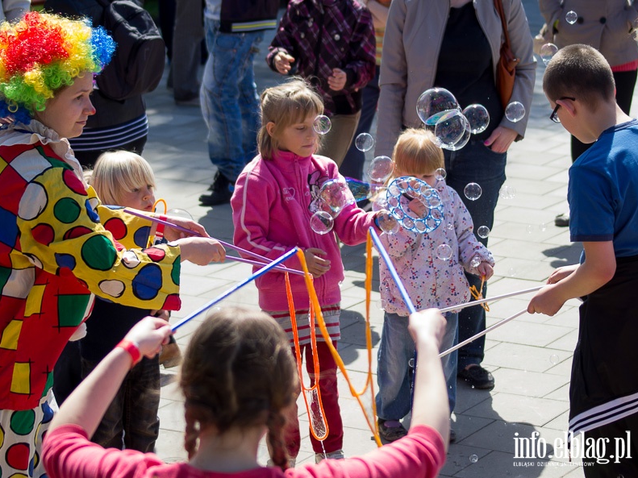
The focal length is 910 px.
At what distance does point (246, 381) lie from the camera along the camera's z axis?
1.61 m

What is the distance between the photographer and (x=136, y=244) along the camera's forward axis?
3.16m

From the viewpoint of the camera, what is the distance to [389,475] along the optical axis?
1.62 meters

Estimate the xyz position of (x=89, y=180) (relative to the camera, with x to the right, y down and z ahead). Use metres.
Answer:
(-0.91, -0.23, 3.60)

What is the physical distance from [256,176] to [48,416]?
4.10 ft

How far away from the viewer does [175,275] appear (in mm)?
2670

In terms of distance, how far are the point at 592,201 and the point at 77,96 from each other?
5.26ft

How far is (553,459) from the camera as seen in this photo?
3.65 meters

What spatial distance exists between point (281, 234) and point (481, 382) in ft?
4.44

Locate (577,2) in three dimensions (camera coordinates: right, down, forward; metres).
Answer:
(1.74, -1.59, 6.09)

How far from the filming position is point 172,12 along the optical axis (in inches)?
468

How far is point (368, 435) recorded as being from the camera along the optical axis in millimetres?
3889

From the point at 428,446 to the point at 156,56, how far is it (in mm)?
3571

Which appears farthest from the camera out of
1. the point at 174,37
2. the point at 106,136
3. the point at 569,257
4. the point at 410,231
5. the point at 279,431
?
the point at 174,37

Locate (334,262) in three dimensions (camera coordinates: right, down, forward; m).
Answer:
(0.06, 0.09, 3.60)

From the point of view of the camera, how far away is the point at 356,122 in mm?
6148

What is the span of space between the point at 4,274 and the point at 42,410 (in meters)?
0.45

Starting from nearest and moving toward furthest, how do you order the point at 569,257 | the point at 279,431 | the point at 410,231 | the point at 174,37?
the point at 279,431, the point at 410,231, the point at 569,257, the point at 174,37

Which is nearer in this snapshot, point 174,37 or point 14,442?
point 14,442

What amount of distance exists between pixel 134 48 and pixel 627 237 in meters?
2.82

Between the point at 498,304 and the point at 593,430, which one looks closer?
the point at 593,430

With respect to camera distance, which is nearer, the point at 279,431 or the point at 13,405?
the point at 279,431

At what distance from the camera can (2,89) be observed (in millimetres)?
2650
